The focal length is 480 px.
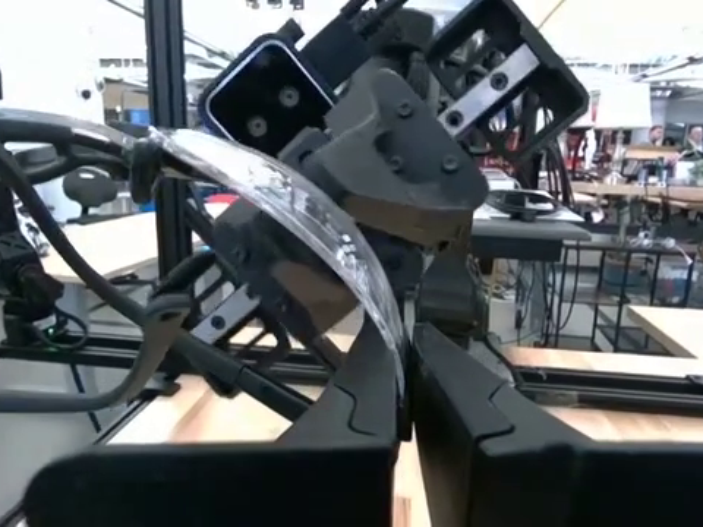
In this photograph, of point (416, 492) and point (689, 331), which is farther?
point (689, 331)

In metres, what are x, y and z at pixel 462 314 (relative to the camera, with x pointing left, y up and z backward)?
(-0.137, -0.062, -0.581)

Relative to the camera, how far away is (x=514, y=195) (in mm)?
1080

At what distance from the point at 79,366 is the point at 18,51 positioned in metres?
3.412

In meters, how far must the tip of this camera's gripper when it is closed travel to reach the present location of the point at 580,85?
0.127

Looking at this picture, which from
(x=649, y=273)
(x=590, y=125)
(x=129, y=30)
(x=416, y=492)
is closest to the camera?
(x=416, y=492)

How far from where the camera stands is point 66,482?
0.035 m

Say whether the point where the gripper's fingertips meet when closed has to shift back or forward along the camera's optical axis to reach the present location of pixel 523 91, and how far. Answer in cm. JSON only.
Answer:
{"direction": "forward", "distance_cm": 6.8}

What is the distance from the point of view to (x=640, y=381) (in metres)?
0.617

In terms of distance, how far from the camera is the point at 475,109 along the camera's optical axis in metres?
0.175

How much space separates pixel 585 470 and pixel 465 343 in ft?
1.969

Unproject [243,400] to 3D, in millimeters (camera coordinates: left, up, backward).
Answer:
(132, -168, -584)

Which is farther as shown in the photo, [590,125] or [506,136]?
[590,125]

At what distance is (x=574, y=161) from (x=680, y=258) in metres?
0.812

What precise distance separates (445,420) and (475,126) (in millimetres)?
134

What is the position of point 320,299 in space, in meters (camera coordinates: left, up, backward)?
(0.011, -0.013, -0.172)

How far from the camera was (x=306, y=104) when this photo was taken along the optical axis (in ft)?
0.661

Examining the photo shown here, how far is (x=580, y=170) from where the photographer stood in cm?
259.5

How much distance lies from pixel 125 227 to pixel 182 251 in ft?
6.699

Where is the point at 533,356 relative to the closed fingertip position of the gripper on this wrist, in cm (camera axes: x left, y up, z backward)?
(-26.4, -12.2, -60.1)

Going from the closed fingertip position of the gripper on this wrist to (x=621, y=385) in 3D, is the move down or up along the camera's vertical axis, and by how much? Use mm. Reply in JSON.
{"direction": "down", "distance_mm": 142}

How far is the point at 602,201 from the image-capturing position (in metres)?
2.500

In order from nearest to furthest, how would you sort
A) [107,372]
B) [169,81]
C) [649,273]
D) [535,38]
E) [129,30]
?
1. [535,38]
2. [169,81]
3. [107,372]
4. [649,273]
5. [129,30]

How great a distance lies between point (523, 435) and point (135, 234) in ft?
7.840

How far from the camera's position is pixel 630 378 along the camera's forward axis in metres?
0.622

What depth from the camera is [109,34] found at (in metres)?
3.863

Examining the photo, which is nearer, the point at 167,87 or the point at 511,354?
the point at 167,87
